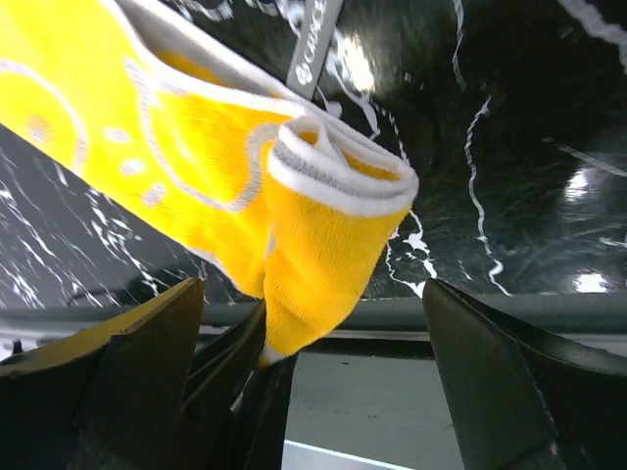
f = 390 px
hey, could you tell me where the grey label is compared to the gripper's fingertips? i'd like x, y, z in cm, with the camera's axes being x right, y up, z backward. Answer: (0.1, 9.7, 0.4)
